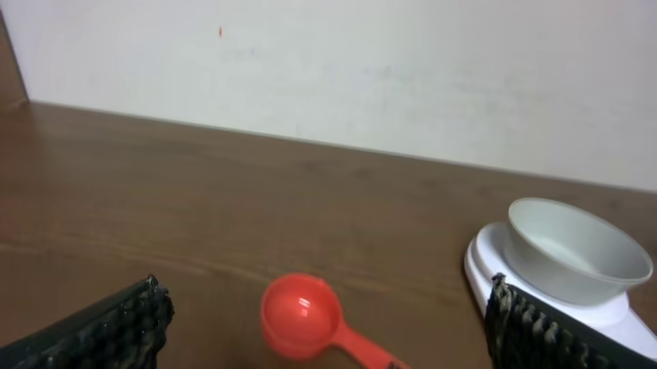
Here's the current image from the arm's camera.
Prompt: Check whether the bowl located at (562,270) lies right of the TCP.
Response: Yes.

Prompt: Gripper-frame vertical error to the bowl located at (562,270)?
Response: Down 0.111 m.

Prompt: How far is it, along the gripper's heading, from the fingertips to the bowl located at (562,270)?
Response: 0.144 m.

